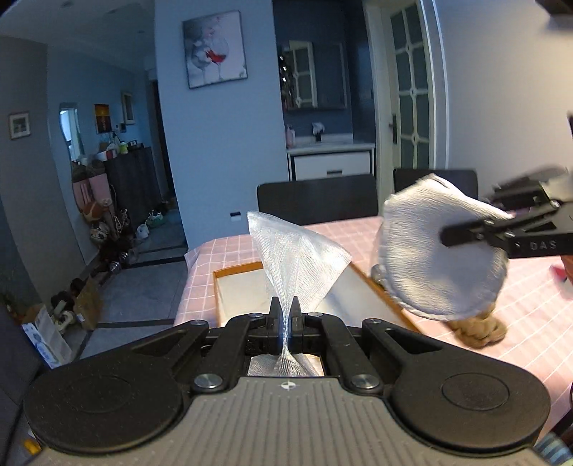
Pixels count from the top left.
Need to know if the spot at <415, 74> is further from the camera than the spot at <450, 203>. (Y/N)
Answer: Y
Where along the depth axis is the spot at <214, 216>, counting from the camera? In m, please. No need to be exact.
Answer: 2.1
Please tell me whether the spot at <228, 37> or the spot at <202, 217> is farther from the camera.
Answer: spot at <202, 217>
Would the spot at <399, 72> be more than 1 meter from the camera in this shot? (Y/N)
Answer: Y
